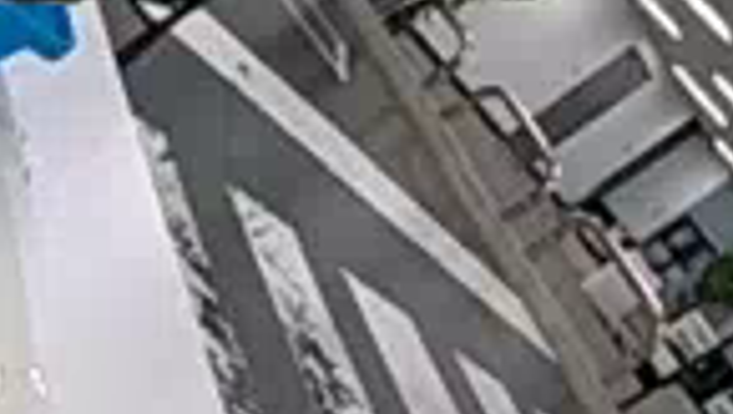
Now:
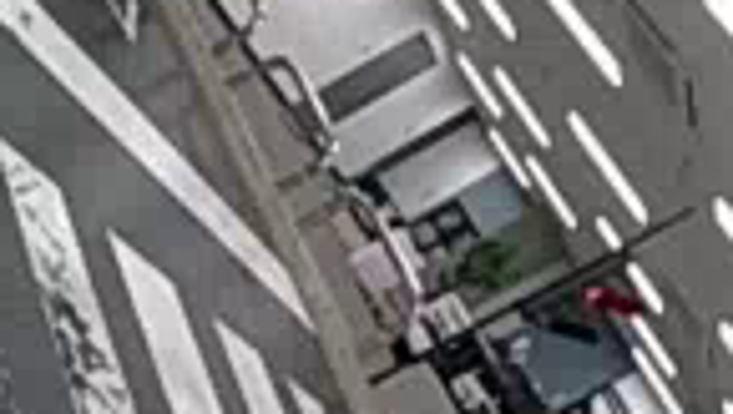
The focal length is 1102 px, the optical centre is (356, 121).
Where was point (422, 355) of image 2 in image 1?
[669, 378]
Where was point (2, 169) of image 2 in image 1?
[238, 216]
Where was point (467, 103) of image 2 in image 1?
[688, 114]
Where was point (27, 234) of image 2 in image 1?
[268, 277]
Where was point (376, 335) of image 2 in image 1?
[619, 360]
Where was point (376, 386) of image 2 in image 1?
[626, 411]
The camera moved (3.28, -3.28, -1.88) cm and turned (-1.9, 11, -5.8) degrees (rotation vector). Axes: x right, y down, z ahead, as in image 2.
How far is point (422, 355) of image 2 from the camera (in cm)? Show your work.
In image 1: (669, 378)
Lens distortion: small
Corrected for the turn = (669, 378) rotated by (1.9, -11, 5.8) degrees = (424, 351)
Parallax in y = 351 − 355 = -4 px, too small to triangulate
Depth by eye ≈ 736.0 cm
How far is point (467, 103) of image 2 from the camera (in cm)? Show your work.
In image 1: (688, 114)
Lens distortion: small
Corrected for the turn = (688, 114) rotated by (1.9, -11, 5.8) degrees = (469, 100)
Parallax in y = 100 − 103 = -3 px, too small to triangulate
Depth by eye ≈ 919.6 cm
